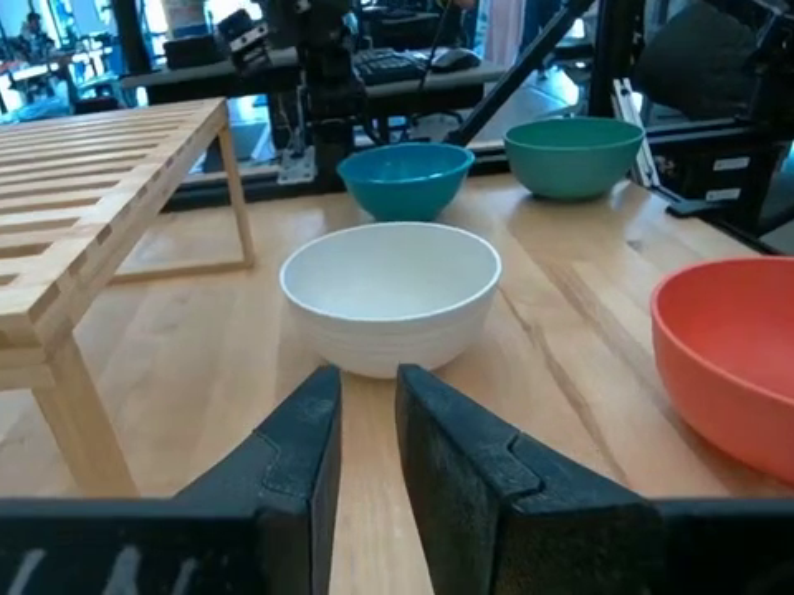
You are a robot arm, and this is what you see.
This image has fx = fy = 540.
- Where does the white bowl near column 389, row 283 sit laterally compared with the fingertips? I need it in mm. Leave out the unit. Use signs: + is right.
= +41
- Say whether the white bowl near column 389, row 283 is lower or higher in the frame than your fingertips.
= higher
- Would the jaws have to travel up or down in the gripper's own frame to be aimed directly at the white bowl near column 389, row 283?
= down
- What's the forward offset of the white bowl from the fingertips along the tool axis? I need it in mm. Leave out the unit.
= 322
